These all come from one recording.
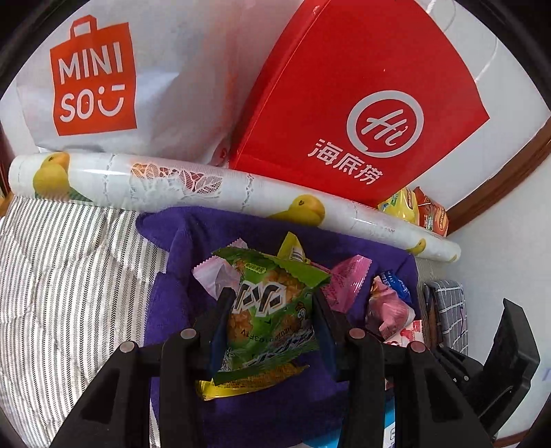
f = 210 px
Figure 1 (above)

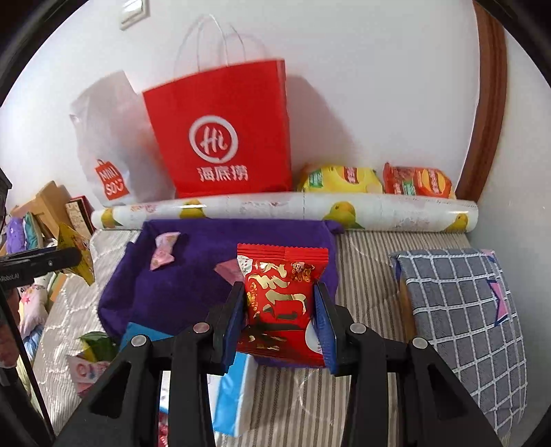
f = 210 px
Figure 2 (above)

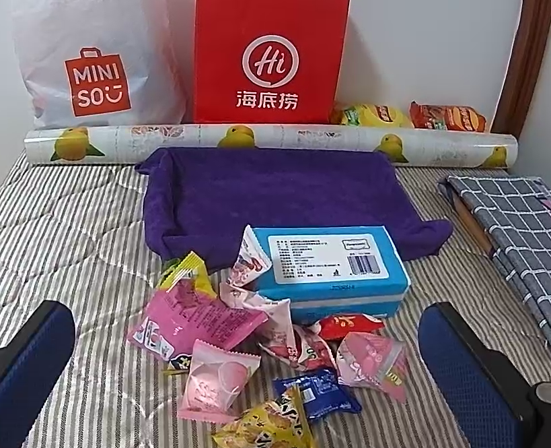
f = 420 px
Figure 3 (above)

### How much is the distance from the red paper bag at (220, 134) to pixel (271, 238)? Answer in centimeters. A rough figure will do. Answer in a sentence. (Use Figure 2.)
In the real scene, the red paper bag at (220, 134) and pixel (271, 238) are separated by 18 cm, point to point.

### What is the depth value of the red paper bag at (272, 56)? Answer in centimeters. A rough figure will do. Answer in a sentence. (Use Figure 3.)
From the look of it, the red paper bag at (272, 56) is 58 cm from the camera.

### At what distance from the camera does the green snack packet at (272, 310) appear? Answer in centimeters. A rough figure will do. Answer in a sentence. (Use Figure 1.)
The green snack packet at (272, 310) lies at roughly 8 cm from the camera.

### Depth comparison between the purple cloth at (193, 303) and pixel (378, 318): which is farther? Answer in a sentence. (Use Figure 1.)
Between pixel (378, 318) and the purple cloth at (193, 303), the one that lies farther from the camera is pixel (378, 318).

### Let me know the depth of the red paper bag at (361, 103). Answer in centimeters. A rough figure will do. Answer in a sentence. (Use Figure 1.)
The red paper bag at (361, 103) lies at roughly 14 cm from the camera.

